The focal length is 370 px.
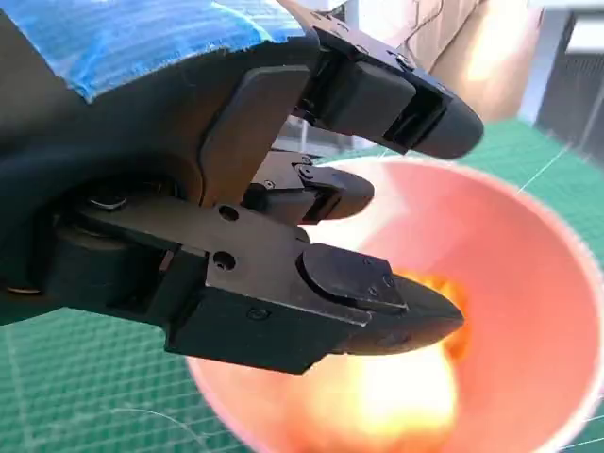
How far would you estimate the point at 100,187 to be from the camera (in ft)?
0.197
